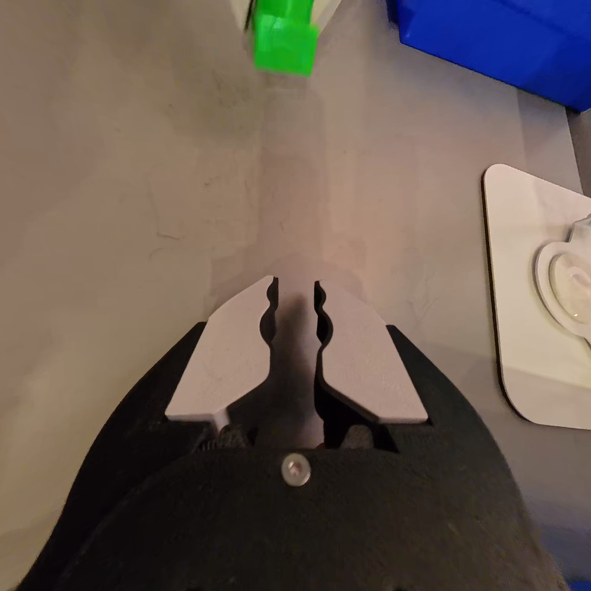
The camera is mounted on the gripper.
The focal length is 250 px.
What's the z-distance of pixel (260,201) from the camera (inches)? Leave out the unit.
6.5
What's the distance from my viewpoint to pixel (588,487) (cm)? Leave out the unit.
17.8
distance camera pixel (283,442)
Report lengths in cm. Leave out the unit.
13.4
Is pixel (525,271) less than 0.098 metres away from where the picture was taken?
no
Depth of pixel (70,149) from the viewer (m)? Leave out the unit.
0.141
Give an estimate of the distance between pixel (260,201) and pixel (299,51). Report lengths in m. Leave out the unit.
0.079
